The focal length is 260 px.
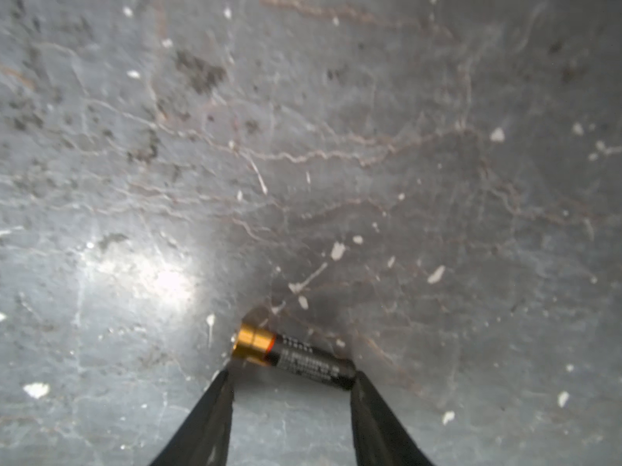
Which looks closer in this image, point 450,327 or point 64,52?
point 64,52

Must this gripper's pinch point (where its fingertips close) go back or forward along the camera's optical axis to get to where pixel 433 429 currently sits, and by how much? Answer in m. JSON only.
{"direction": "forward", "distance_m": 0.020}

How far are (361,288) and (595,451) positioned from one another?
0.468 ft

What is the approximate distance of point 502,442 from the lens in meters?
0.121

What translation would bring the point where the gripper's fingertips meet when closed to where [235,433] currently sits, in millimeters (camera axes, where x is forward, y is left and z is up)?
(6, 22, -23)

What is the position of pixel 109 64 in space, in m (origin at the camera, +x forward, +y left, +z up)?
(0.065, 0.053, 0.042)

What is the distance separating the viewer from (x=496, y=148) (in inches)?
3.43

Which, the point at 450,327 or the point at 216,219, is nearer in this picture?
the point at 216,219

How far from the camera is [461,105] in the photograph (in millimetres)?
82

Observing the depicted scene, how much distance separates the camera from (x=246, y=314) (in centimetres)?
8.8

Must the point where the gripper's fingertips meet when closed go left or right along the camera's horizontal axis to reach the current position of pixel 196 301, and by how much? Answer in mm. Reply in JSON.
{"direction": "left", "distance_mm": 31}

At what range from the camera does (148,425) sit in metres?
0.094

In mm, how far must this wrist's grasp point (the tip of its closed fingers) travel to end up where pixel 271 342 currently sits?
17

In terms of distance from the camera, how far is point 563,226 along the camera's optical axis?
0.098 m

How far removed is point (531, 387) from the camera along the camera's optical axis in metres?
0.115

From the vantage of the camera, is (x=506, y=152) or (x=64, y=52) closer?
(x=64, y=52)

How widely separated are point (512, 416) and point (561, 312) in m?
0.048

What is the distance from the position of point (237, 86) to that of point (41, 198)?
0.065 metres

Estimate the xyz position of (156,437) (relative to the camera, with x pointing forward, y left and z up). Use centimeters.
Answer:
(9.6, 5.9, -7.4)

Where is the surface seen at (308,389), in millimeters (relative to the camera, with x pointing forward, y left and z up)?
(100, 2, -56)

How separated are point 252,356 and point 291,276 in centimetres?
2.9

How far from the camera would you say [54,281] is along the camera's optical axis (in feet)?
0.250

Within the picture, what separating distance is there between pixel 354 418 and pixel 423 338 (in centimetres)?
3.7

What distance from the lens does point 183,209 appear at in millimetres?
77

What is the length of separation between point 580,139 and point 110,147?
0.144 m
